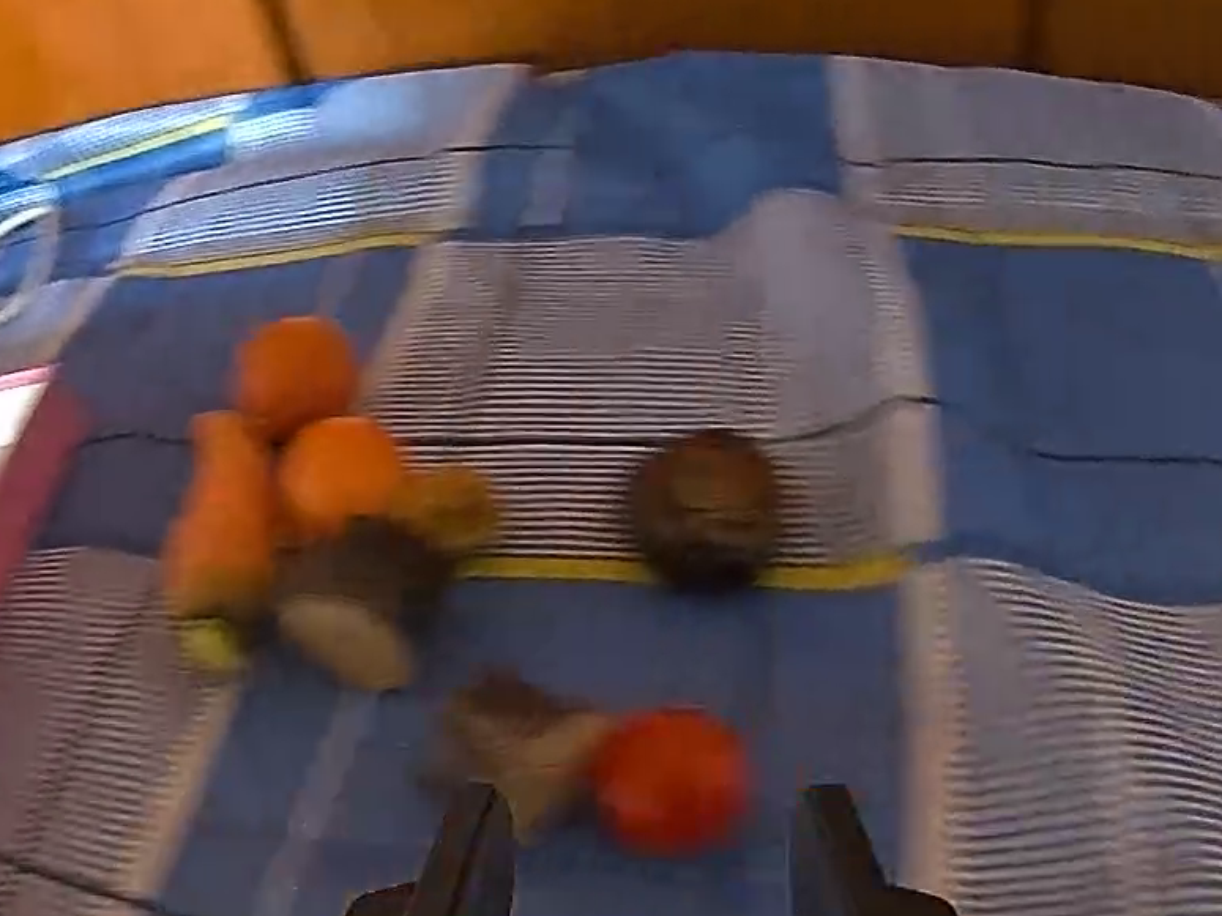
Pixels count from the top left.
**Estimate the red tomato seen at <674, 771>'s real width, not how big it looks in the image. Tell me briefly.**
Roughly 0.029 meters.

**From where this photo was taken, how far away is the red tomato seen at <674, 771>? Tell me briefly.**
It's roughly 0.180 meters from the lens.

